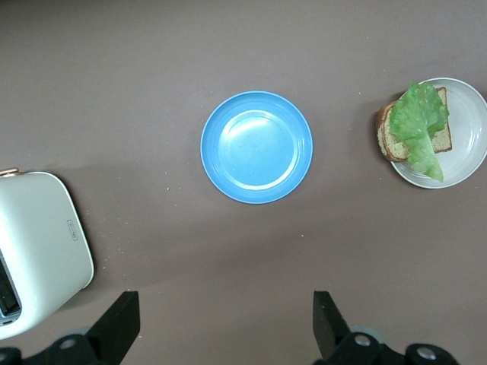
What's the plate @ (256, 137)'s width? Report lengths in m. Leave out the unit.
0.197
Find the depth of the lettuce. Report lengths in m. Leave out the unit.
0.481
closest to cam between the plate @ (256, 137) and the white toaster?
white toaster
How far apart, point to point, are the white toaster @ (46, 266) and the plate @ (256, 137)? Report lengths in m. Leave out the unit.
0.387
